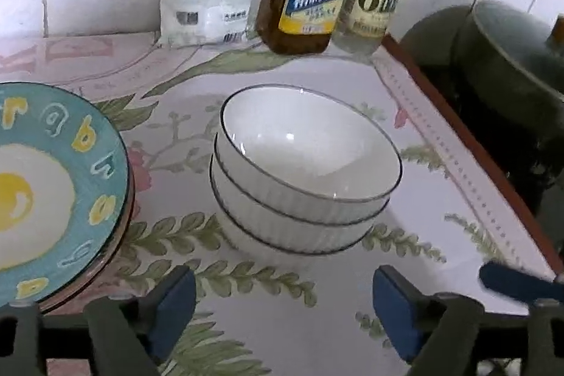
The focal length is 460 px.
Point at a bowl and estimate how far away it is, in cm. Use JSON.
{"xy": [296, 148], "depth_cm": 32.1}
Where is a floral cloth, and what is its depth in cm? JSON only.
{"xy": [272, 330], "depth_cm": 29.0}
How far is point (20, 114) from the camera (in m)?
0.32
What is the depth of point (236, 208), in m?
0.26
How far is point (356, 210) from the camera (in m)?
0.25
